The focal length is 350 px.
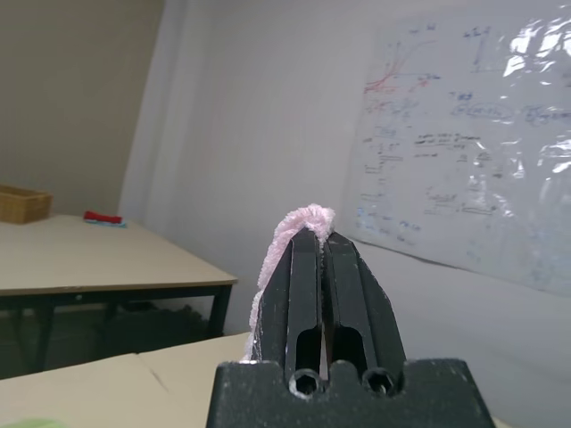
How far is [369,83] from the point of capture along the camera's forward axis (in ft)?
5.04

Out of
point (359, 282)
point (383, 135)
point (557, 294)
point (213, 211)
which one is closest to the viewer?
point (359, 282)

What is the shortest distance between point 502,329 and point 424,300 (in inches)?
10.15

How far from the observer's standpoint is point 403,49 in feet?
4.72

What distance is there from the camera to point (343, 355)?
8.6cm

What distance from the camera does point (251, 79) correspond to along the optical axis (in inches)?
81.60

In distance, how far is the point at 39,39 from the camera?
200.3 cm

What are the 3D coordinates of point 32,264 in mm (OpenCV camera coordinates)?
(-814, 163, 1123)

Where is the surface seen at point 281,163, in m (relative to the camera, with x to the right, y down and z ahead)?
(-0.005, -0.266, 1.841)

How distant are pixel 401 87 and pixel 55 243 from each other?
1.55m

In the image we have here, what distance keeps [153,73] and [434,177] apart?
205.3 centimetres

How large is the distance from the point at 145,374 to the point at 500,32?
1.50 m

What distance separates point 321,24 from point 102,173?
1.71 meters

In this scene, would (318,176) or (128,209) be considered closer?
(318,176)

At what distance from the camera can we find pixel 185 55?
250.8 centimetres

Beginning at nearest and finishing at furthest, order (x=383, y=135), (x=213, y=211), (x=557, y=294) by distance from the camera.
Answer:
(x=557, y=294) < (x=383, y=135) < (x=213, y=211)

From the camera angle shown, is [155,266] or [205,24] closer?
[155,266]

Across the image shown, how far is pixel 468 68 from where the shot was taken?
1264 millimetres

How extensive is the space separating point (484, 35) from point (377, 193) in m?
0.68

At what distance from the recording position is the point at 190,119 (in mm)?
2457

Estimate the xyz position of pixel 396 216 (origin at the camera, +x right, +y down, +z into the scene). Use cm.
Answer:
(45.3, 0.7, 139.1)

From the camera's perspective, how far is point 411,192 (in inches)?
53.49

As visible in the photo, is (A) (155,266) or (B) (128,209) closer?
(A) (155,266)
